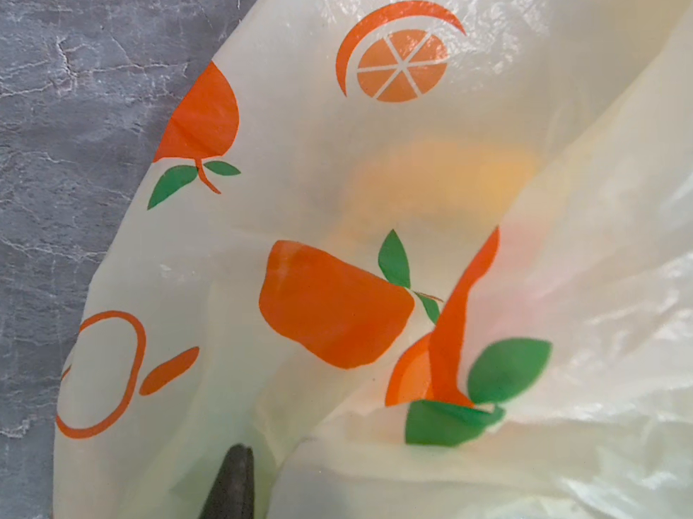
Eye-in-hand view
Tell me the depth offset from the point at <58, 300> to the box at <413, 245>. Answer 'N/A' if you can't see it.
N/A
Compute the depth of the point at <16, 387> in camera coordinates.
14.7 cm
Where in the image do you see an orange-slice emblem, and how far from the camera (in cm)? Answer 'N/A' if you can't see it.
<402, 58>, 18.8 cm
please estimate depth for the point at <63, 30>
16.5 cm
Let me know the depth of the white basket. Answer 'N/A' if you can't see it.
N/A
